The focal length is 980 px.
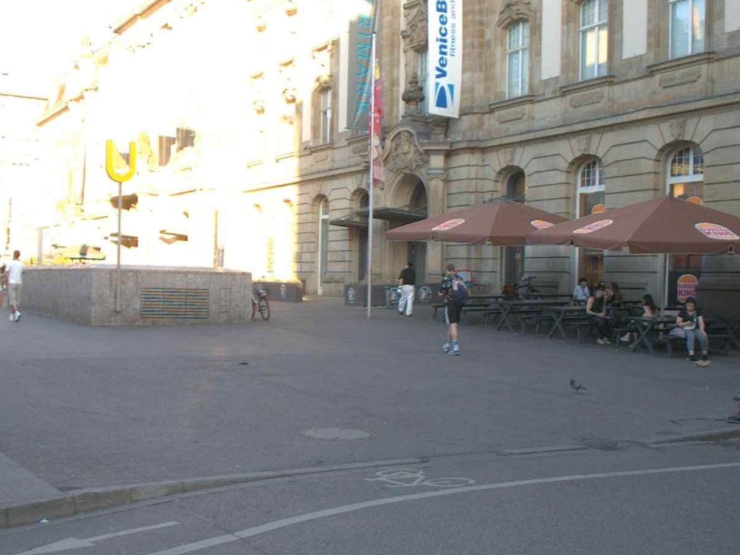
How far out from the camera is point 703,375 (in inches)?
683

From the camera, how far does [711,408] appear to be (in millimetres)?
12471

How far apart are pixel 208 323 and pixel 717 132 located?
14.6 m

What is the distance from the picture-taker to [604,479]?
7.98 m

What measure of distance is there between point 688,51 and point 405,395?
62.5 feet

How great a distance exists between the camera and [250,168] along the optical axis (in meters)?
54.9

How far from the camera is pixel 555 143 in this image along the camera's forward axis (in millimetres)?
32706

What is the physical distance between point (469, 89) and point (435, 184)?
3.54m

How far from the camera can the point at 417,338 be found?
73.6ft

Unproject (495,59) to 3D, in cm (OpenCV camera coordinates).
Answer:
(454, -755, 3582)

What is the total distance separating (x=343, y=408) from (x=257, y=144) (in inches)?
1739

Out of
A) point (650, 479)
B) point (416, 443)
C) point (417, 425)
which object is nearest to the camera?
point (650, 479)

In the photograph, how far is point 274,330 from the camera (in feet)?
77.2

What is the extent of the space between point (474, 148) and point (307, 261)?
1465cm

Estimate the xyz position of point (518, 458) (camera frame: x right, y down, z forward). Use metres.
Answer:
(1.35, 1.58, 9.01)

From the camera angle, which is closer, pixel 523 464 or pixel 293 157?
pixel 523 464

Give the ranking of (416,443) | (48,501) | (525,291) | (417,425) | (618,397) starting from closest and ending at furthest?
(48,501), (416,443), (417,425), (618,397), (525,291)

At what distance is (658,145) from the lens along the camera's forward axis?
28854 millimetres

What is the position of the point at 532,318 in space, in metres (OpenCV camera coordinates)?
(4.72, 1.13, 28.73)

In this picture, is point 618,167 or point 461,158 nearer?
point 618,167

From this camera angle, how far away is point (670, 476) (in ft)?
27.0

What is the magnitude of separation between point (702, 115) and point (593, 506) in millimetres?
22527

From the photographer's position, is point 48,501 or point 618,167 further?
point 618,167
